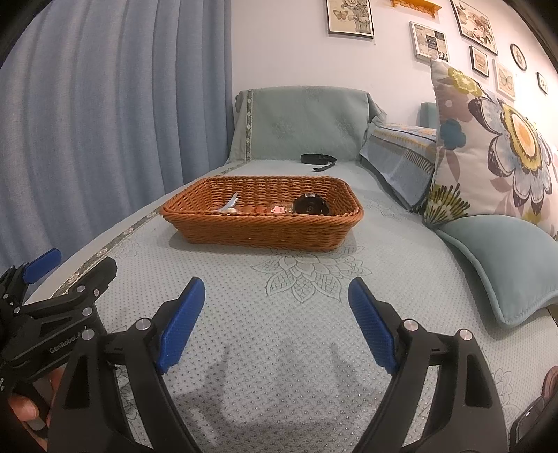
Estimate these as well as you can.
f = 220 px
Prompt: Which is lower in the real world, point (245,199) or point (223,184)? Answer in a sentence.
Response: It's point (245,199).

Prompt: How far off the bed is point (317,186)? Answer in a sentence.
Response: It's 56 millimeters up.

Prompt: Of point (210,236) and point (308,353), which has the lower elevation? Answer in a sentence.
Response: It's point (308,353).

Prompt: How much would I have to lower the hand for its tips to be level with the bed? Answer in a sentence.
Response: The drop is 74 millimeters.

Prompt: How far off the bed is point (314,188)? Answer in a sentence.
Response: Its height is 52 millimeters.

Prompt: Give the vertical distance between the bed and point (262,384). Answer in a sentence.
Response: It's 0 millimeters up.

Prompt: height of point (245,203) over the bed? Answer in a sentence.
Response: It's 22 millimeters up.

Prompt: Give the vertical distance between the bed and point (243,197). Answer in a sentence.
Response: Its height is 33 millimeters.

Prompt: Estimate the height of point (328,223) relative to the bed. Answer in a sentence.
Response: It's 59 millimeters up.

